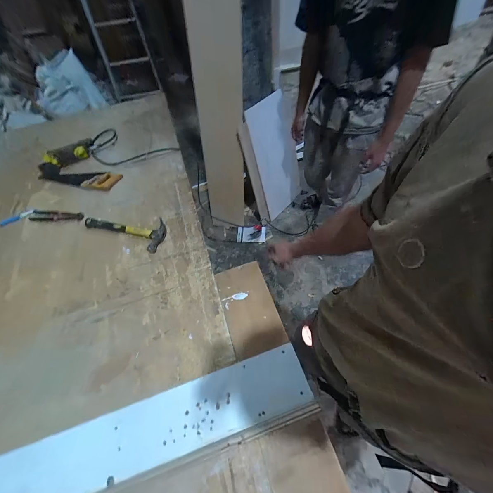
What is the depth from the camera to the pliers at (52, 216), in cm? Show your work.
Edge pixels: (29, 215), (84, 217)
True span across the line of sight ≈ 21.4 cm
Apparent span = √((84 - 29)² + (217 - 215)²) = 55 px
Focal length ≈ 230 px
Distance = focal length × true span / apparent span = 230 × 21.4 / 55 = 89.5 cm
